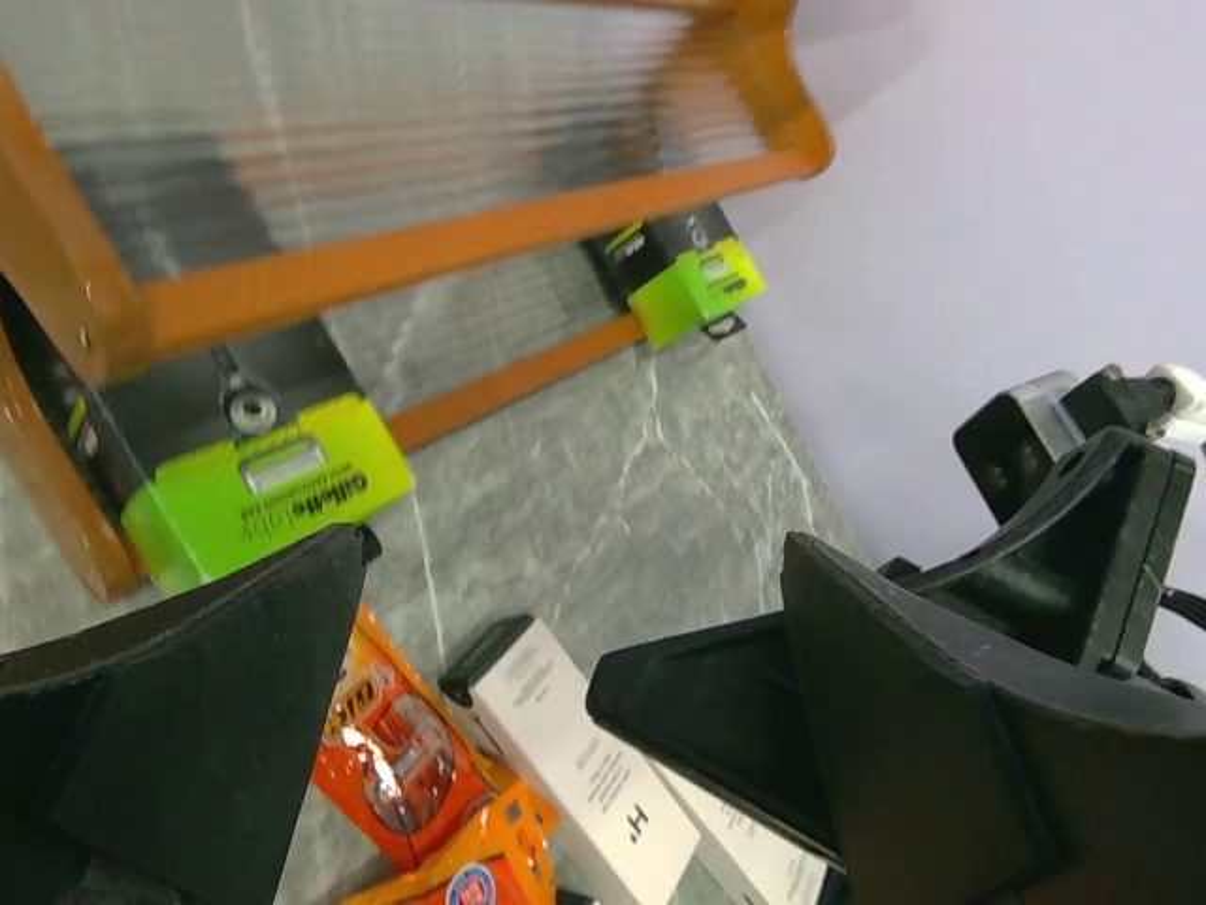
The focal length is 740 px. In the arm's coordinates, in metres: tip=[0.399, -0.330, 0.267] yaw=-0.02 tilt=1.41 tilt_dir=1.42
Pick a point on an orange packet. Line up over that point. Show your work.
Orange packet: pixel (400, 768)
Where the gripper would land: (228, 700)
Error right in the image ≈ 0.075 m
Error up in the image ≈ -0.025 m
Image right, in the arm's axes = (cos(yaw), sin(yaw)) = (cos(-0.02), sin(-0.02)) = (1.000, -0.020)
Image up, in the arm's axes = (-sin(yaw), cos(yaw)) = (0.020, 1.000)
Move = error right × image right + error up × image up = 0.075 × (1.000, -0.020) + (-0.025) × (0.020, 1.000) = (0.074, -0.027) m
Goal = tip + move = (0.399, -0.330) + (0.074, -0.027) = (0.473, -0.357) m
Length of the move = √(0.074² + (-0.027)²) = 0.079 m
Already lined up (within 0.02 m)? 0.079 ≥ 0.02, so no
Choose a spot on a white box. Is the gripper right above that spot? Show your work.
White box: pixel (626, 830)
Where the gripper would land: (228, 700)
Error right in the image ≈ 0.205 m
Error up in the image ≈ -0.047 m
Image right, in the arm's axes = (cos(yaw), sin(yaw)) = (cos(-0.02), sin(-0.02)) = (1.000, -0.020)
Image up, in the arm's axes = (-sin(yaw), cos(yaw)) = (0.020, 1.000)
Move = error right × image right + error up × image up = 0.205 × (1.000, -0.020) + (-0.047) × (0.020, 1.000) = (0.204, -0.051) m
Goal = tip + move = (0.399, -0.330) + (0.204, -0.051) = (0.603, -0.381) m
Length of the move = √(0.204² + (-0.051)²) = 0.210 m
Lined up (within 0.02 m)? 0.210 ≥ 0.02, so no
